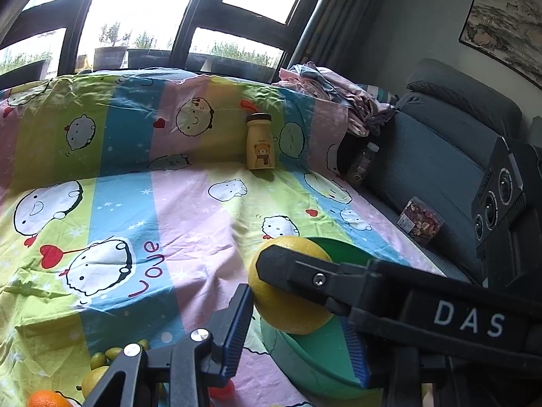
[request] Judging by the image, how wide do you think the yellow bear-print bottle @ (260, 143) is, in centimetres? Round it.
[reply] 6cm wide.
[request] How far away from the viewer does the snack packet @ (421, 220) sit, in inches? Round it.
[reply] It's roughly 24in from the lens.
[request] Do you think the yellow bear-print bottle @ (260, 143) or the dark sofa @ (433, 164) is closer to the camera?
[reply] I'd say the yellow bear-print bottle.
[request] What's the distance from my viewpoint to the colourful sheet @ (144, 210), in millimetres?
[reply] Roughly 317mm from the viewpoint.
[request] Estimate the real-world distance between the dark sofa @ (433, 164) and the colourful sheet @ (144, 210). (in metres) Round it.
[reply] That's roughly 0.82m.
